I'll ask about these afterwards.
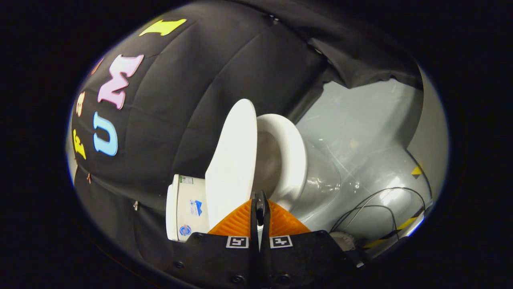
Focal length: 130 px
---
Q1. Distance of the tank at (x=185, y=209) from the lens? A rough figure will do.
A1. I'd estimate 0.39 m.

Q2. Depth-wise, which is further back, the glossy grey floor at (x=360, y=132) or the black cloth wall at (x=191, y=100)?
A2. That's the black cloth wall.

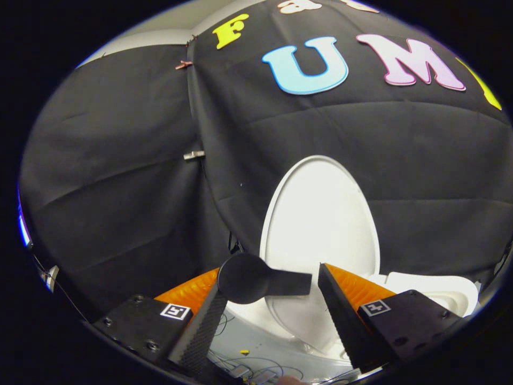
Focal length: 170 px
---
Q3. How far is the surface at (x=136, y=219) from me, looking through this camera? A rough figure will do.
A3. Roughly 0.77 m.

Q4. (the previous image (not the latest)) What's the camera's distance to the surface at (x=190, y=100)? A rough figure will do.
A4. About 0.56 m.

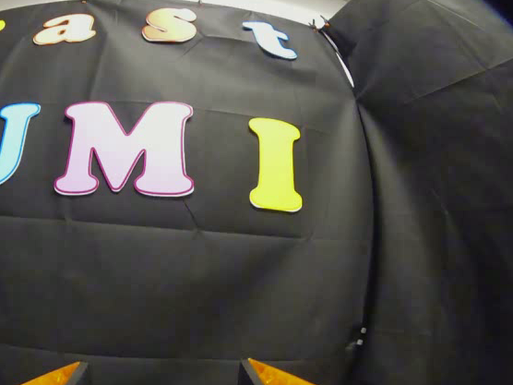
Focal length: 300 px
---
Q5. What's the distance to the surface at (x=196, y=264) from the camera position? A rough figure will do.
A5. I'd say 0.71 m.

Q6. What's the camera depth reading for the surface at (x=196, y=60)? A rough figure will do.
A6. 0.96 m, roughly.

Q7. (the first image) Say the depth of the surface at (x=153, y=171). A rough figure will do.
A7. Estimated at 0.76 m.

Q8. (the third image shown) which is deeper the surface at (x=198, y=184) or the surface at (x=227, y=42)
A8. It's the surface at (x=227, y=42).

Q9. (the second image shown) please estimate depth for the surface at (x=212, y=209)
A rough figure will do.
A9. 1.16 m from the camera.

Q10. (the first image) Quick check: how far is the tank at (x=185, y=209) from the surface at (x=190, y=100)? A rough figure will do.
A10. It's about 0.58 m.

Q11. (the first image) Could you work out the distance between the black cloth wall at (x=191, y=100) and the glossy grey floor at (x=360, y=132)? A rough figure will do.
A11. 0.86 m

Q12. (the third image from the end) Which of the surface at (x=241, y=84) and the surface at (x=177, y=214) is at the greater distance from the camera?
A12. The surface at (x=241, y=84) is deeper.

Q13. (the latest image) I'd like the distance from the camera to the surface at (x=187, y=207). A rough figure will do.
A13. The camera is 0.75 m from the surface at (x=187, y=207).

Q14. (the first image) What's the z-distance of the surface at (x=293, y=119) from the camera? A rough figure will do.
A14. Around 0.88 m.

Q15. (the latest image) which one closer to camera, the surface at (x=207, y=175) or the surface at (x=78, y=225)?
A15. Closer: the surface at (x=78, y=225)

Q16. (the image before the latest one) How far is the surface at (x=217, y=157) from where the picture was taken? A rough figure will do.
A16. Somewhere near 1.06 m.

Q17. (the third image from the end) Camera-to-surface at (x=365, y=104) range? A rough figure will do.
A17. Depth: 0.48 m.

